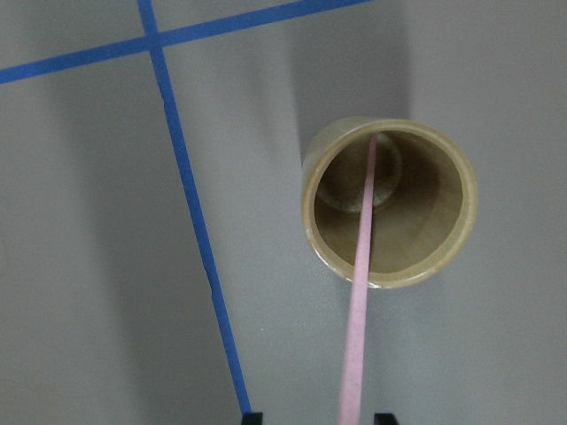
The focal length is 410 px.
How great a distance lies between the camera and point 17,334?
0.37 metres

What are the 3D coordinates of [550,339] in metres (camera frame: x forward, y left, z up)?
(0.347, -0.226, -0.109)

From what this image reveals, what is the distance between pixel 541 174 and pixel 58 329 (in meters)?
0.42

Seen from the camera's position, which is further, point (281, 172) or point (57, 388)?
point (57, 388)

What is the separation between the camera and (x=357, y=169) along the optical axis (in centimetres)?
30.5

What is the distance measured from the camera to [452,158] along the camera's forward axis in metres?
0.18

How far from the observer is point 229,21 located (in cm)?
29.5

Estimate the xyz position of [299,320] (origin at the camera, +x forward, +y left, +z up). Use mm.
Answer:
(353, -12, -95)

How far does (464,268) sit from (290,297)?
0.14m

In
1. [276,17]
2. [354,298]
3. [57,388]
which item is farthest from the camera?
[57,388]

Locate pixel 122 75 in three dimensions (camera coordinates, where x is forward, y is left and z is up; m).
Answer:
(0.307, 0.121, 0.102)

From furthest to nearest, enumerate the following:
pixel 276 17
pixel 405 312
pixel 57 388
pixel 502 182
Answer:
pixel 57 388 → pixel 405 312 → pixel 502 182 → pixel 276 17

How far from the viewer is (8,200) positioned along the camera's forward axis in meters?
0.34

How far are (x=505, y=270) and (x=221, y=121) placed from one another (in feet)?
0.84

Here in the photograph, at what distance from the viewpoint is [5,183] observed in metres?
0.33

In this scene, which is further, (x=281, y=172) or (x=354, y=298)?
(x=281, y=172)

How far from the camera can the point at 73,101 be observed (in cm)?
31.3

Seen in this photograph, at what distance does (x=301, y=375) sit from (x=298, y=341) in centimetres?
3.5

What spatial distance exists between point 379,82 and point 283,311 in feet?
0.66

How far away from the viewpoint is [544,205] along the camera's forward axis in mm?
318

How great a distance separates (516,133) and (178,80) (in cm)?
25.6

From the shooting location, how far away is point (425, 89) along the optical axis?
30.1 cm
